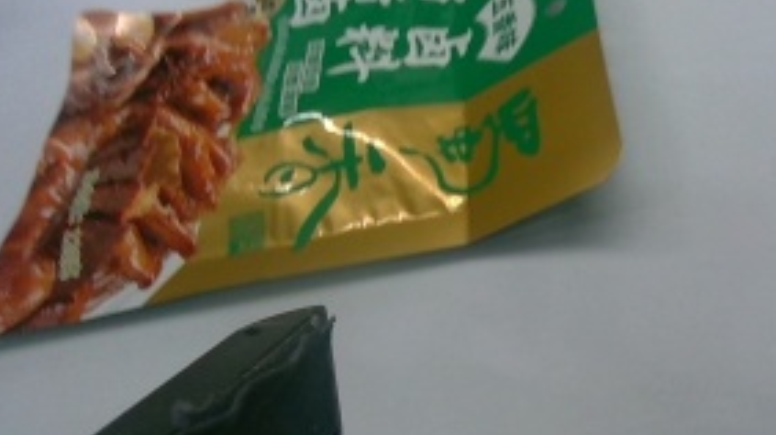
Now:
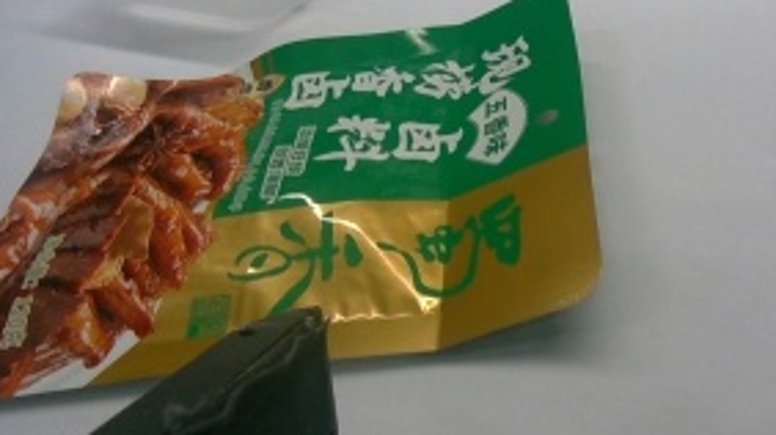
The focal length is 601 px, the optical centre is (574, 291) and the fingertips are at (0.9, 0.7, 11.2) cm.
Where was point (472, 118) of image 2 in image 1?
[480, 18]
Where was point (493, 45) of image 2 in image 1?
out of view
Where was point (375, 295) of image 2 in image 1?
[402, 199]
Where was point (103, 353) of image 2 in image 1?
[153, 276]
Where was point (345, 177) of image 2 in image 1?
[359, 88]
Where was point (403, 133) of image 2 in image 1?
[412, 39]
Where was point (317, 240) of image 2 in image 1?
[340, 152]
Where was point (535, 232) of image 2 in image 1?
[552, 122]
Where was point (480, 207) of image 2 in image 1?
[496, 105]
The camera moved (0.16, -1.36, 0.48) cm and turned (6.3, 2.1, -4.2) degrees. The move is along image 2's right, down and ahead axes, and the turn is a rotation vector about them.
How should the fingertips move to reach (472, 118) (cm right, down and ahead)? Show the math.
Same point in image 1: (480, 18)
Lens distortion: small
Corrected for the turn = (480, 18) rotated by (-6.3, -2.1, 4.2) degrees = (479, 86)
Disparity in y = 86 - 118 = -32 px
Pixels from centre = 86 - 291 = -205 px
Depth = (focal length · move down - pixels from centre · move ahead) / disparity = (601 · (-1.36) - (-205) · 0.48) / (-32) = (-817.36 - (-98.4)) / (-32) = -718.96 / (-32) = 22.5 cm
Right of the camera = (x - centre x) · depth / focal length = (472 - 574) · 22.5 / 601 = -3.8 cm
Down from the camera = (y - centre y) · depth / focal length = (118 - 291) · 22.5 / 601 = -6.5 cm
Offset = (right, down, depth) - fingertips = (-3.8, -6.5, 22.5) - (0.9, 0.7, 11.2) = (-4.7, -7.2, 11.3) cm
If I closed now, would that point be between the fingertips? no
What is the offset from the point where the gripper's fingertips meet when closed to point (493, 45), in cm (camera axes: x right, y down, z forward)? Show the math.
Same point in image 1: out of view, so can't triangulate
Depth ≈ 24.8 cm
Right of the camera = (x - centre x) · depth / focal length = (493 - 574) · 24.8 / 601 = -3.3 cm
Down from the camera = (y - centre y) · depth / focal length = (45 - 291) · 24.8 / 601 = -10.2 cm
Offset = (right, down, depth) - fingertips = (-3.3, -10.2, 24.8) - (0.9, 0.7, 11.2) = (-4.2, -10.9, 13.6) cm
If I closed now, would that point be between the fingertips? no
